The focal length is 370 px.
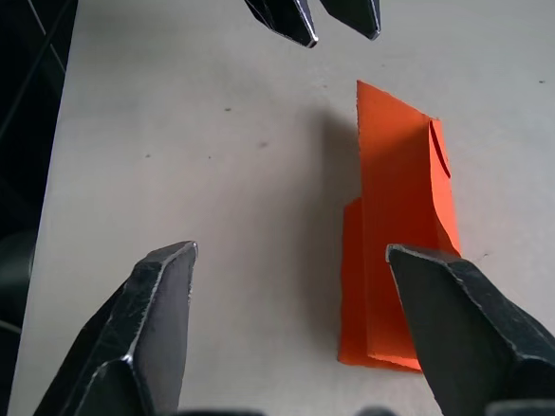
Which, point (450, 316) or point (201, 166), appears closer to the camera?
point (450, 316)

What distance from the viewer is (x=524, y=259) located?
6.78 inches

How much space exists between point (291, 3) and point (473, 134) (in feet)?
0.427

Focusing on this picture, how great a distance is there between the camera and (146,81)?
236mm

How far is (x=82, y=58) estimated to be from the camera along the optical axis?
24.9cm

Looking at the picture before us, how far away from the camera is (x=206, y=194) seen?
19.0cm

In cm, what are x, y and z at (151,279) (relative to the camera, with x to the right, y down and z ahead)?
(-2.5, 1.4, 7.3)

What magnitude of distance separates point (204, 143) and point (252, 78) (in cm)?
6.4

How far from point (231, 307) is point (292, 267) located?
0.107 ft

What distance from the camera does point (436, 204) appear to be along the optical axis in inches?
6.39

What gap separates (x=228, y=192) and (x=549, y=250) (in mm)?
156

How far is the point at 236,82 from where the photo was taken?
0.784 ft

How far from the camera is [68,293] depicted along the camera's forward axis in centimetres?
16.0

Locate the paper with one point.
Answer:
(383, 212)

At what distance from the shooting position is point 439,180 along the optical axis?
17.2 centimetres

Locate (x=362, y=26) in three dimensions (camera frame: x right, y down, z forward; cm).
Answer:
(4.4, -9.4, 19.2)

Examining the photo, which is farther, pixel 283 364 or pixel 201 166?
pixel 201 166

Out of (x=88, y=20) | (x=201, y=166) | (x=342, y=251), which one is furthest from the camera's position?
(x=88, y=20)
